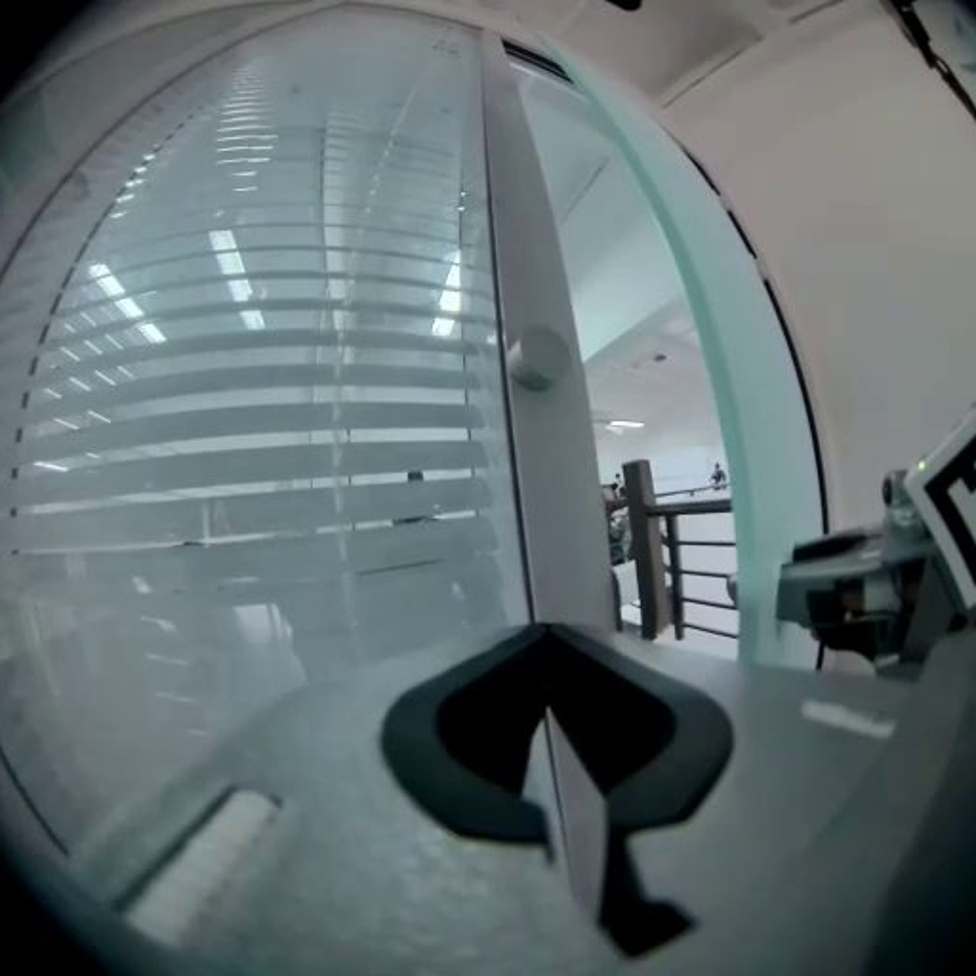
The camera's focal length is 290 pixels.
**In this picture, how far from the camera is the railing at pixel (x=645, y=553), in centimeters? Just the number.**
163.7

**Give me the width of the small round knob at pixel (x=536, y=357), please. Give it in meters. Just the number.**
0.027

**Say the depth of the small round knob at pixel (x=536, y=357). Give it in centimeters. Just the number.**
12.4

